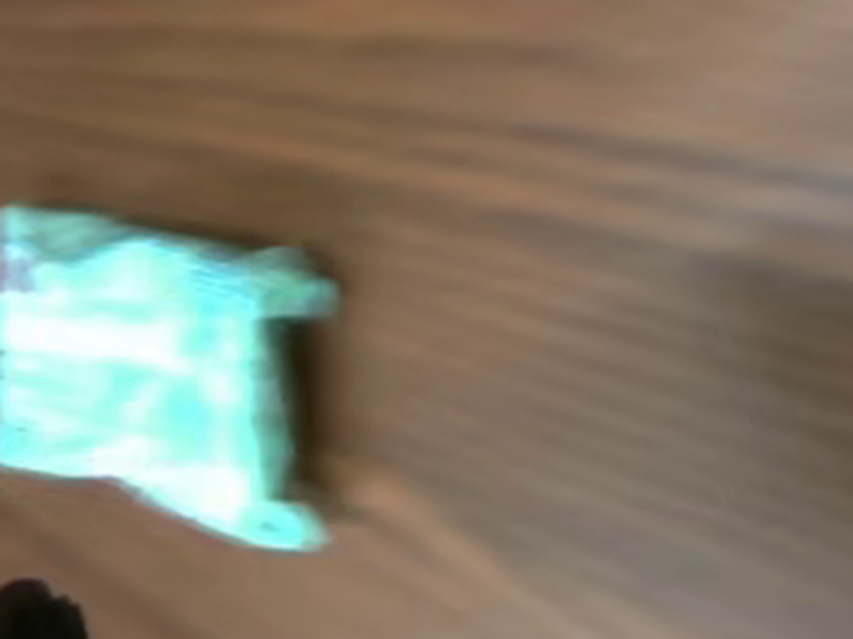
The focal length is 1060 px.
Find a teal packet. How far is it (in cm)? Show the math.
Position in the image: (137, 313)
Edge pixels: (137, 495), (184, 236)
Apparent size = sqrt((184 - 137)^2 + (495 - 236)^2) = 263 px
True size ≈ 7.2 cm
Distance = focal length * true size / apparent size = 1060 * 7.2 / 263 = 29.0 cm
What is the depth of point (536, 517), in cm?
25.4
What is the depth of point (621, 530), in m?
0.245
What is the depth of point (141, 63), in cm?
29.8
